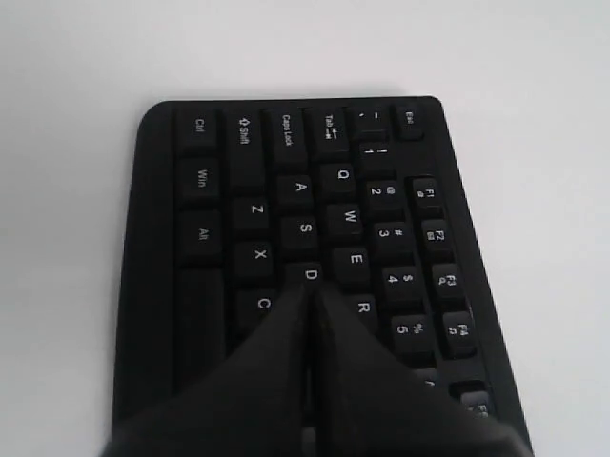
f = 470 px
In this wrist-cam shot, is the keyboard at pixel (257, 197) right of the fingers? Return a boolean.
false
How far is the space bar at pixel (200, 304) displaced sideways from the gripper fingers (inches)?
1.5 inches left
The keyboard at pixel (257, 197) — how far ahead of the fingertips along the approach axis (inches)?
around 3.1 inches
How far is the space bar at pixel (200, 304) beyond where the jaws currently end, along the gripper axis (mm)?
around 49 millimeters
